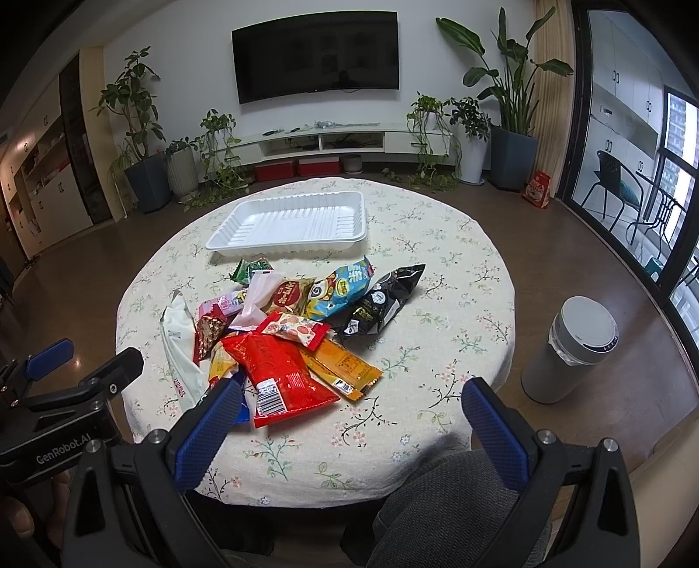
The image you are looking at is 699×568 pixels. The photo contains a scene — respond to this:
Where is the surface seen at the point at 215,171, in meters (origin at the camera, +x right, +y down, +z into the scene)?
(-1.089, -1.067, 1.785)

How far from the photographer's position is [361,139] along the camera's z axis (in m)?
1.860

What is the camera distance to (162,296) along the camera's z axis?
364 millimetres

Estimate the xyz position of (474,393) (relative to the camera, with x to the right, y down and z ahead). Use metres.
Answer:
(0.048, 0.034, 0.091)

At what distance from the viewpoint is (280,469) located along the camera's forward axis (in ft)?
0.610

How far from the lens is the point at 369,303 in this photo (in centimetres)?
27.7

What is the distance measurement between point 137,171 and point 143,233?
61.4 cm

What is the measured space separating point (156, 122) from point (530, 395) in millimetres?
3039

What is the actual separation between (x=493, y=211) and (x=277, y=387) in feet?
6.621

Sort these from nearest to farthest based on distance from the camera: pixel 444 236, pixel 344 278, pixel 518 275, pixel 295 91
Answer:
pixel 344 278 < pixel 444 236 < pixel 518 275 < pixel 295 91

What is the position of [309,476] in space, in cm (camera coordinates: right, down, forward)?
(-3.3, 14.0, 18.4)

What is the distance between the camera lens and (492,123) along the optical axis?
1755 millimetres

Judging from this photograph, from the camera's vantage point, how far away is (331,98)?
66.00 inches

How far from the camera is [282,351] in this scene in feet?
0.757

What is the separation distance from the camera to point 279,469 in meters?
0.186

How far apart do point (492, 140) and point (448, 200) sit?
0.878 metres

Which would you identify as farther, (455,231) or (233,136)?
(233,136)

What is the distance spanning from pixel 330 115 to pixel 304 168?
1.667ft

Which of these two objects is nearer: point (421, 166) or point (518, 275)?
point (518, 275)

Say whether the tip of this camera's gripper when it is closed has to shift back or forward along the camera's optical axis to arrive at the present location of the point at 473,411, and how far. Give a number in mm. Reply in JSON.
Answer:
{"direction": "back", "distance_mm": 39}

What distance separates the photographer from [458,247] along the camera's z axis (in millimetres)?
417

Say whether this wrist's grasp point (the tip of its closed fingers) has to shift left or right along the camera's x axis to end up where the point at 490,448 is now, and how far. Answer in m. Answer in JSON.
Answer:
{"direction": "right", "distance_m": 0.047}

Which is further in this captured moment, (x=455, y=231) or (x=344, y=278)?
(x=455, y=231)

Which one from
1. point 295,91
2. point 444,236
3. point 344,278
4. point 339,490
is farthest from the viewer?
point 295,91

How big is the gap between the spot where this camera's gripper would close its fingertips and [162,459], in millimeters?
95

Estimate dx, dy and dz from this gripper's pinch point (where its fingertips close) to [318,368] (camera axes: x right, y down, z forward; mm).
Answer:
(-30, 23, 111)

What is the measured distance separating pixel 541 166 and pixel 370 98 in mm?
1716
